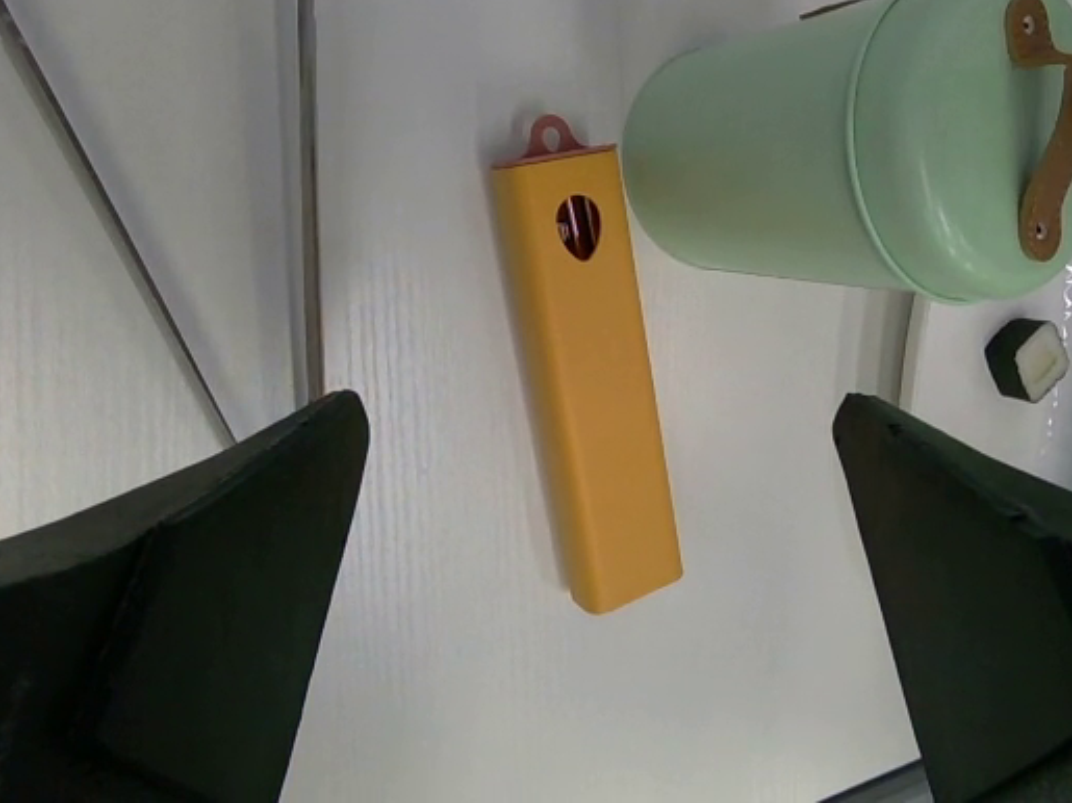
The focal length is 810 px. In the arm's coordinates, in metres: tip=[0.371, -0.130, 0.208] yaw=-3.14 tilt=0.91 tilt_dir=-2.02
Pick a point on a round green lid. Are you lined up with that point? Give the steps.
Round green lid: pixel (950, 121)
Where the gripper would land if it went straight down: (364, 324)
Gap right in the picture ≈ 0.130 m
Gap up in the picture ≈ 0.069 m
Picture right, in the arm's axes = (cos(yaw), sin(yaw)) = (cos(-3.14), sin(-3.14)) = (-1.000, -0.002)
Picture up, in the arm's axes = (-sin(yaw), cos(yaw)) = (0.002, -1.000)
Move = gap right · picture right + gap up · picture up = 0.130 · (-1.000, -0.002) + 0.069 · (0.002, -1.000) = (-0.130, -0.069) m
Target = tip + move = (0.371, -0.130) + (-0.130, -0.069) = (0.241, -0.199) m
Length of the move = √((-0.130)² + (-0.069)²) = 0.147 m
Lined up (within 0.02 m)? 0.147 ≥ 0.02, so no
